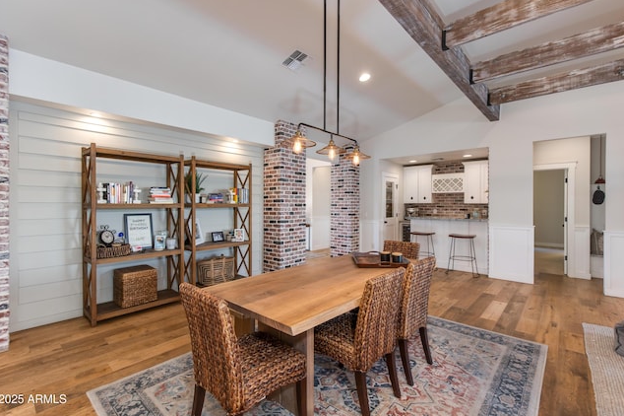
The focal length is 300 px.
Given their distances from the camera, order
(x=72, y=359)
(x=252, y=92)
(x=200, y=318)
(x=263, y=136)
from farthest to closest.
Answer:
(x=263, y=136)
(x=252, y=92)
(x=72, y=359)
(x=200, y=318)

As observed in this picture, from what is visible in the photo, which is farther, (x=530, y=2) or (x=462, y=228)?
(x=462, y=228)

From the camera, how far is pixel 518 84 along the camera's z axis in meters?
4.37

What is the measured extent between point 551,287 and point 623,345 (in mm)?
2275

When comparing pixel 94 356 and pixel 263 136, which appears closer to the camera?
pixel 94 356

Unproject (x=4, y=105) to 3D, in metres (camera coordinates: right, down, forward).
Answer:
(-2.61, -0.87, 2.54)

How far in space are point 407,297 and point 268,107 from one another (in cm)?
333

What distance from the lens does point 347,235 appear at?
6574 millimetres

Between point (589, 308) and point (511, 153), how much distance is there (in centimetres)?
248

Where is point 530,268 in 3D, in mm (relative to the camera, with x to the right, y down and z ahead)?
(3494, 969, 4785)

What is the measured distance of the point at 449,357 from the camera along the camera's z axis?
8.27 feet

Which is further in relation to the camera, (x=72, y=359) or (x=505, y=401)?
(x=72, y=359)

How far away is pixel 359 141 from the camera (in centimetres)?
659

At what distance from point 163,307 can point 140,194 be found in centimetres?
142

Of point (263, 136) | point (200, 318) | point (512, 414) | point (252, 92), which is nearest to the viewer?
point (200, 318)

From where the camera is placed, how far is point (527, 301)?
393cm

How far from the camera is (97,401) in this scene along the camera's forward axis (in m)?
1.92

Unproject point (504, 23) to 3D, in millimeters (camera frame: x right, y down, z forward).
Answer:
(1689, -1621, 2621)

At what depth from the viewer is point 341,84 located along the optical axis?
4.15 meters

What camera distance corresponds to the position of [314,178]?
850 centimetres

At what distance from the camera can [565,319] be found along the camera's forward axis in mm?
3305

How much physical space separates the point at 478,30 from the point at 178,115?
3336 millimetres

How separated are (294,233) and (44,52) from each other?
3658mm
